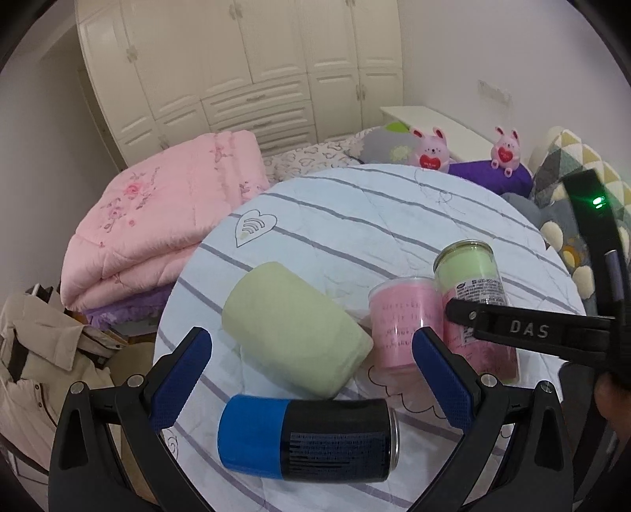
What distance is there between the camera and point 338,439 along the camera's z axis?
0.110m

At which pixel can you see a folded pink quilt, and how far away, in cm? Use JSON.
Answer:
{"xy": [158, 221], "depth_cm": 67.4}

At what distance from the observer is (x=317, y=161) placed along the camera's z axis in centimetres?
129.1

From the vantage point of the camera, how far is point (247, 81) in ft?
4.413

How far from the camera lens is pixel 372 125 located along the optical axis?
1.788m

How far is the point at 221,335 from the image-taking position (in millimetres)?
229

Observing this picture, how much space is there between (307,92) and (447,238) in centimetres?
174.5

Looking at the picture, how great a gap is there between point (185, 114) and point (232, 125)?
38.3cm

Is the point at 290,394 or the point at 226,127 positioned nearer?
the point at 290,394

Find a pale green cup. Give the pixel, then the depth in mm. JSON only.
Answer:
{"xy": [292, 327], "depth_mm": 161}

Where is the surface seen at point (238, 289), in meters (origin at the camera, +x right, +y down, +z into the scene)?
(-0.054, 0.022, 0.176)

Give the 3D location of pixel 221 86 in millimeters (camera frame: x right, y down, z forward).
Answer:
(-630, -1238, 1322)

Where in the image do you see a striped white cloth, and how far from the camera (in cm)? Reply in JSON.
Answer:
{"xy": [355, 221], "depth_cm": 31.0}

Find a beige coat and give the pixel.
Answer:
(36, 366)

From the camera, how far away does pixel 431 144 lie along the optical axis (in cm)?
51.8

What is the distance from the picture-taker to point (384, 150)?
1062mm

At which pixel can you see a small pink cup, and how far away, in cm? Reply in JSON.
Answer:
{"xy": [398, 319], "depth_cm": 16.6}

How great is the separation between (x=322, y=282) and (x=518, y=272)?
0.811 ft

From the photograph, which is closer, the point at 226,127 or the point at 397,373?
the point at 397,373

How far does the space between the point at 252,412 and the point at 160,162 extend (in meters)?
1.314

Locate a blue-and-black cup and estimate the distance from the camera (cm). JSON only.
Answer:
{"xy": [308, 437], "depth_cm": 11.2}

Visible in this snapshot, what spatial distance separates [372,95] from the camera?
5.217 ft

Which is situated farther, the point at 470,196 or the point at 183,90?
the point at 183,90
